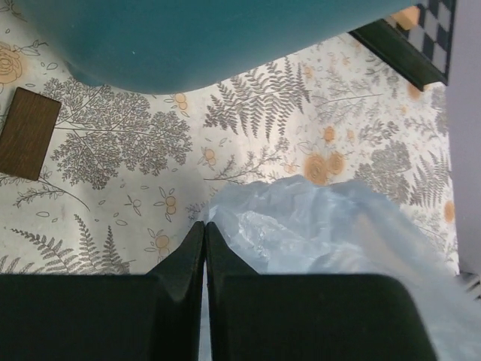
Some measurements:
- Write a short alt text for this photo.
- A gripper hovers by a crumpled translucent plastic bag on a botanical-print surface, with a teal object and a brown block nearby.
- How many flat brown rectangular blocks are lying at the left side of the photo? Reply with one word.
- One
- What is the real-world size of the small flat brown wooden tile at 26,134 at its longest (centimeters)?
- 6.0 centimeters
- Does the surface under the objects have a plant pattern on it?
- Yes, it does.
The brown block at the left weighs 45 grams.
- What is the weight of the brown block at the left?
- The brown block weighs 45 grams.
